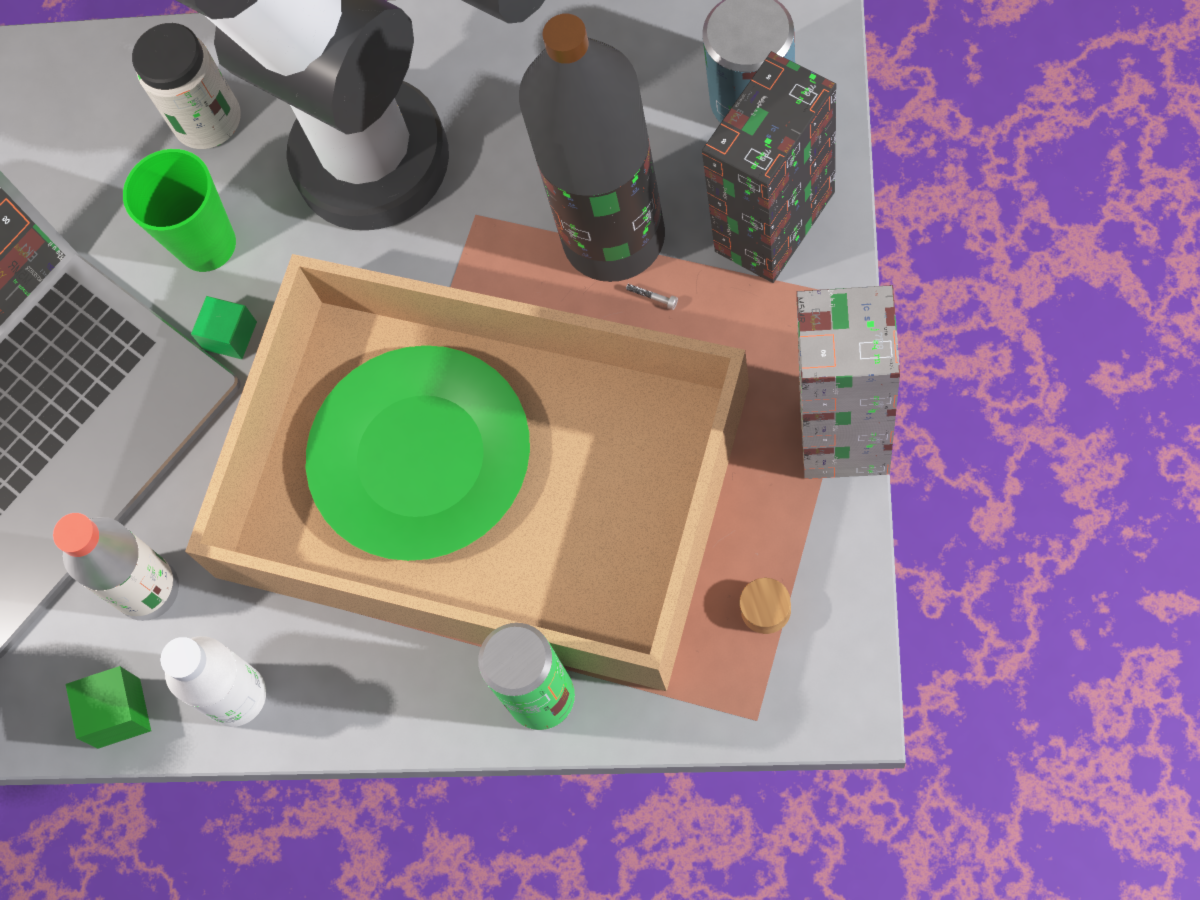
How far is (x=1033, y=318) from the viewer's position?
2.456 metres

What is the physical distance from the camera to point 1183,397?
7.855 feet

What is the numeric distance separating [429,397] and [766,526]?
0.298 meters

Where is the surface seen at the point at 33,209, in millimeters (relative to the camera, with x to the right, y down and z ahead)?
(-471, -200, 1516)

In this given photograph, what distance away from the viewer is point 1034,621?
231.8 centimetres

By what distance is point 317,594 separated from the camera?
142.4 cm

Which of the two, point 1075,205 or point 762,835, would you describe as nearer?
point 762,835

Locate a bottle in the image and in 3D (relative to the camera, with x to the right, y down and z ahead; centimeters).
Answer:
[116,565], at (-36.3, 8.7, 136.8)

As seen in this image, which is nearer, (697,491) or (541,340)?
(697,491)

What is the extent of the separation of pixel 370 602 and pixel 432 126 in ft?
1.399

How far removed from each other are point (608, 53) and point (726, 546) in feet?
1.300

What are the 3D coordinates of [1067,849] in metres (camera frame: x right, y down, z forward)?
(0.569, 0.487, 2.219)

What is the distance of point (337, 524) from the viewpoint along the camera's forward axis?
146.3 cm

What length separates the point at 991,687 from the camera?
229.6 centimetres

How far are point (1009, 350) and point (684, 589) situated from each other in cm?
119.9

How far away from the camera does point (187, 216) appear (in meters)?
1.578

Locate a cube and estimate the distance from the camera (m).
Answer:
(224, 327), 1.514 m

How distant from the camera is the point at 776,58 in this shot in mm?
1379
